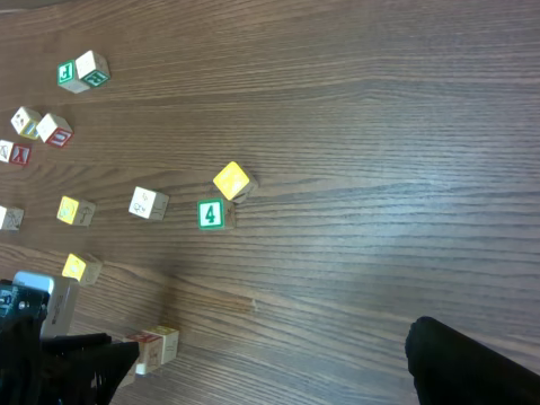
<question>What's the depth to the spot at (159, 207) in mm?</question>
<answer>Roughly 410 mm from the viewpoint.</answer>
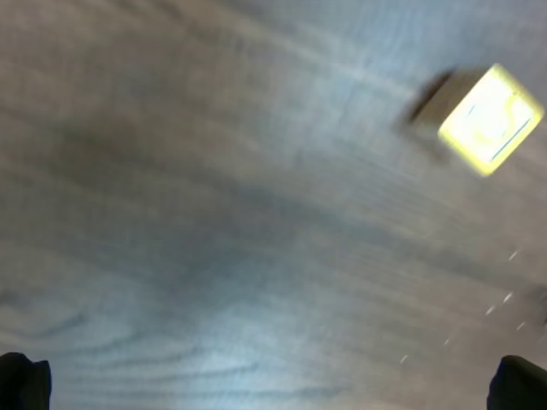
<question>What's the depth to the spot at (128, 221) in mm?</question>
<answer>Roughly 209 mm from the viewpoint.</answer>
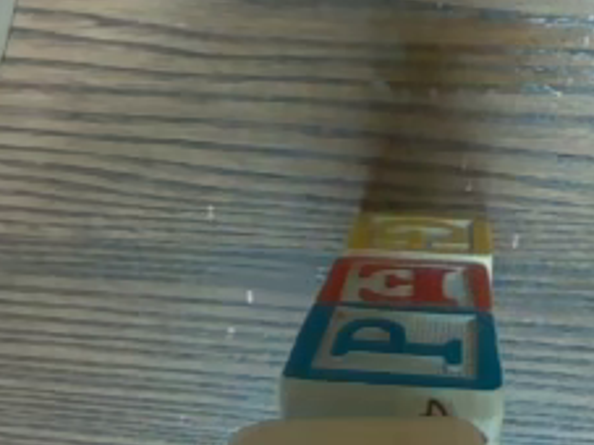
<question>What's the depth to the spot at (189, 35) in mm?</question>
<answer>Roughly 195 mm from the viewpoint.</answer>
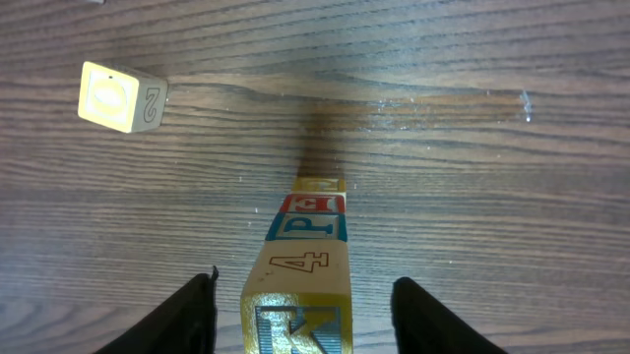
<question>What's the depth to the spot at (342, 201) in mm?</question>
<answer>Roughly 157 mm from the viewpoint.</answer>
